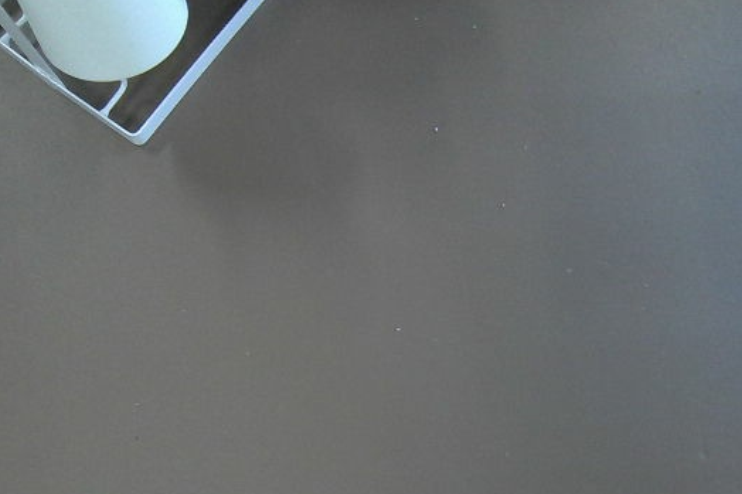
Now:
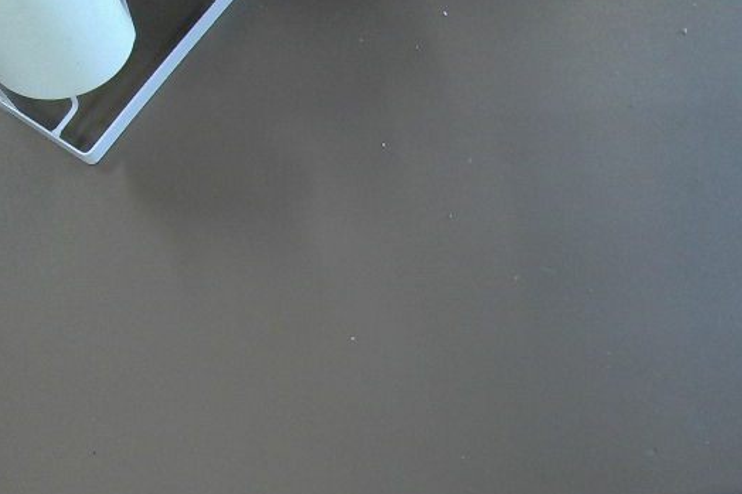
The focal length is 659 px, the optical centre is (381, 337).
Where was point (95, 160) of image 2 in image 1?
[142, 141]
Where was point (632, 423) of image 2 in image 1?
[683, 426]
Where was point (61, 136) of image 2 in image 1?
[109, 116]
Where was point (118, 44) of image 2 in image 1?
[170, 25]
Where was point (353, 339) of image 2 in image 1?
[399, 330]
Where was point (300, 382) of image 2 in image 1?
[345, 373]
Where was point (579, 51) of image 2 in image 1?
[644, 32]
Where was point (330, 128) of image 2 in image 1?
[381, 110]
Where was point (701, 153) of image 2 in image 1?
out of view
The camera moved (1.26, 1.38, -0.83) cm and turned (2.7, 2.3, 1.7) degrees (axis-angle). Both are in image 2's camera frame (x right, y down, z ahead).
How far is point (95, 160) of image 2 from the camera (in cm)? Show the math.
Match in image 1: (142, 141)
Lens distortion: small
Without the rotation = (142, 141) rotated by (-2.7, -2.3, -1.7) degrees = (110, 179)
Shift in y = 179 - 160 = 19 px
Pixels from centre = 179 - 337 = -158 px
Depth = (focal length * move down - pixels from centre * move ahead) / shift = (659 * 1.38 - (-158) * (-0.83)) / 19 = (909.42 - 131.14) / 19 = 778.28 / 19 = 41.0 cm
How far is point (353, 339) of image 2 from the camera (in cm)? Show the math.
Match in image 1: (399, 330)
Lens distortion: small
Without the rotation = (399, 330) rotated by (-2.7, -2.3, -1.7) degrees = (373, 361)
Shift in y = 361 - 339 = 22 px
Pixels from centre = 361 - 337 = 24 px
Depth = (focal length * move down - pixels from centre * move ahead) / shift = (659 * 1.38 - 24 * (-0.83)) / 22 = (909.42 - (-19.92)) / 22 = 929.34 / 22 = 42.2 cm
